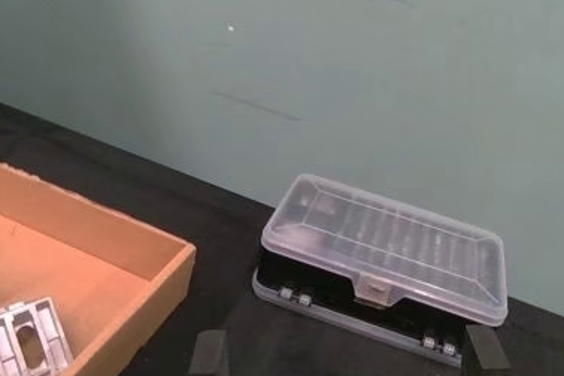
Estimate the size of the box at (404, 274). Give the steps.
Physical span ≈ 15.4 cm
Edge pixels: (264, 228), (506, 309)
Span in the image = sqrt((506 - 264)^2 + (309 - 228)^2) = 255 px
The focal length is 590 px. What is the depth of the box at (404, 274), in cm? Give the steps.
Depth = focal length * physical span / span in the image = 590 * 15.4 / 255 = 35.6 cm
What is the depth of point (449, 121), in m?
0.679
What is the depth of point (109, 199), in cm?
44.3
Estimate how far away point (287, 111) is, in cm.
74.8
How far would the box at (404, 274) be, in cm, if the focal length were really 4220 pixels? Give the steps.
Depth = focal length * physical span / span in the image = 4220 * 15.4 / 255 = 254.9 cm
